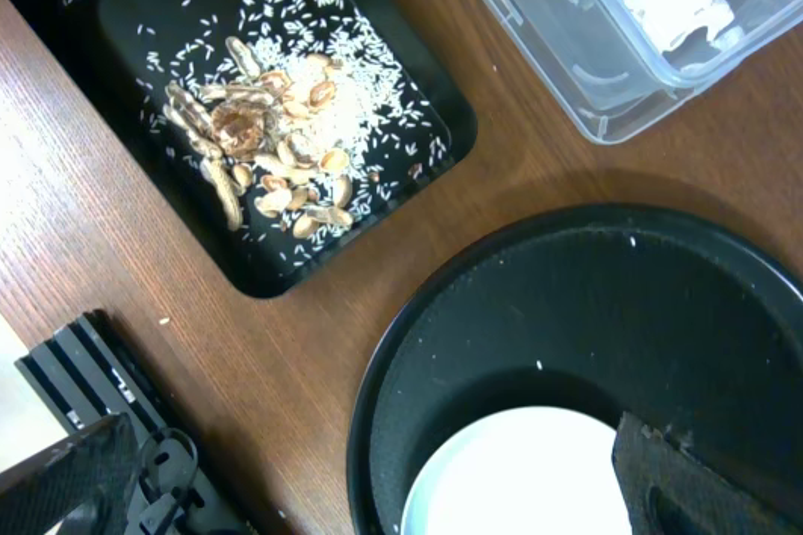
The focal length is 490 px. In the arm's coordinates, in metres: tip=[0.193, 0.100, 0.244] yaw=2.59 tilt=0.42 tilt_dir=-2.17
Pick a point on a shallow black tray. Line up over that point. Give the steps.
Shallow black tray: at (673, 331)
Where the gripper would land: (372, 299)
Gap right in the picture ≈ 0.220 m
Gap up in the picture ≈ -0.022 m
Picture right, in the arm's axes = (cos(yaw), sin(yaw)) = (cos(2.59), sin(2.59)) = (-0.852, 0.524)
Picture up, in the arm's axes = (-sin(yaw), cos(yaw)) = (-0.524, -0.852)
Move = gap right × picture right + gap up × picture up = 0.220 × (-0.852, 0.524) + (-0.022) × (-0.524, -0.852) = (-0.176, 0.134) m
Target = tip + move = (0.193, 0.100) + (-0.176, 0.134) = (0.017, 0.234) m
Length of the move = √((-0.176)² + 0.134²) = 0.221 m
Lined up before moving (within 0.02 m)? 0.221 ≥ 0.02, so no
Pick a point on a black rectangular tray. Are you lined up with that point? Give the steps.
Black rectangular tray: at (102, 27)
Where the gripper would land: (372, 299)
Gap right in the picture ≈ -0.190 m
Gap up in the picture ≈ 0.190 m
Picture right, in the arm's axes = (cos(yaw), sin(yaw)) = (cos(2.59), sin(2.59)) = (-0.852, 0.524)
Picture up, in the arm's axes = (-sin(yaw), cos(yaw)) = (-0.524, -0.852)
Move = gap right × picture right + gap up × picture up = -0.190 × (-0.852, 0.524) + 0.190 × (-0.524, -0.852) = (0.062, -0.261) m
Target = tip + move = (0.193, 0.100) + (0.062, -0.261) = (0.255, -0.161) m
Length of the move = √(0.062² + (-0.261)²) = 0.268 m
Lined up (within 0.02 m)? 0.268 ≥ 0.02, so no
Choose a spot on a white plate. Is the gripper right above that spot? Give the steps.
White plate: at (519, 475)
Where the gripper would land: (372, 299)
Gap right in the picture ≈ 0.109 m
Gap up in the picture ≈ -0.128 m
Picture right, in the arm's axes = (cos(yaw), sin(yaw)) = (cos(2.59), sin(2.59)) = (-0.852, 0.524)
Picture up, in the arm's axes = (-sin(yaw), cos(yaw)) = (-0.524, -0.852)
Move = gap right × picture right + gap up × picture up = 0.109 × (-0.852, 0.524) + (-0.128) × (-0.524, -0.852) = (-0.026, 0.166) m
Target = tip + move = (0.193, 0.100) + (-0.026, 0.166) = (0.167, 0.266) m
Length of the move = √((-0.026)² + 0.166²) = 0.168 m
Lined up (within 0.02 m)? 0.168 ≥ 0.02, so no
